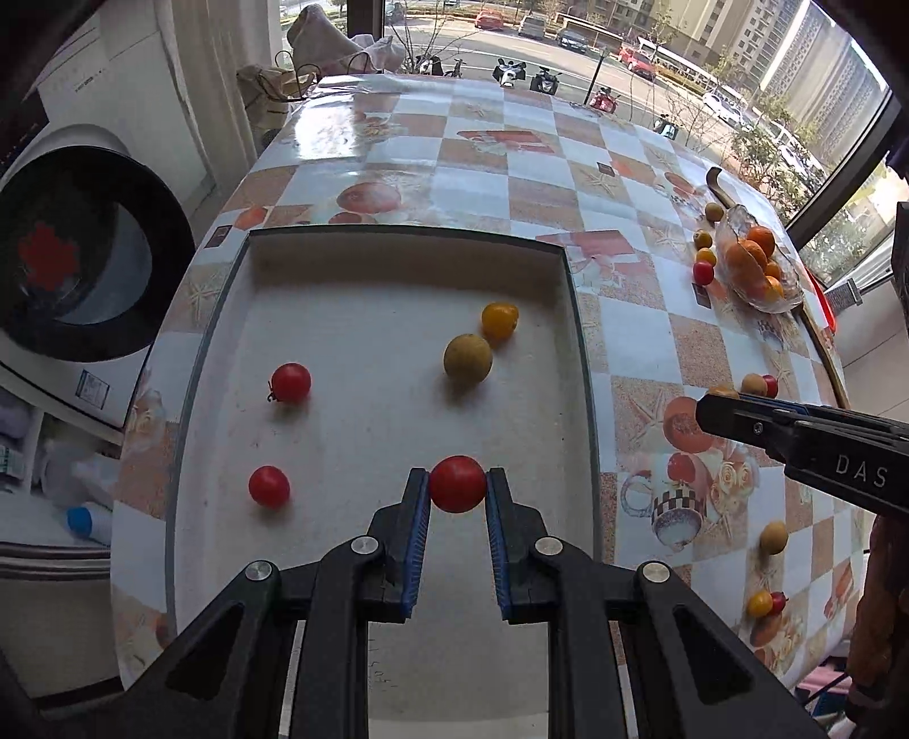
Going from the shallow white tray @ column 367, row 308 to the tan round fruit @ column 468, row 355 in camera left/right, up/down and forward/back terms: 6.1 centimeters right, 3.2 centimeters down and 3.0 centimeters back.
the red cherry tomato @ column 455, row 481 is the destination; in depth from the camera, the tan round fruit @ column 468, row 355 goes closer
Sliding the tan round fruit @ column 468, row 355 over to the red cherry tomato @ column 455, row 481 would move it in the image in this vertical direction: down.
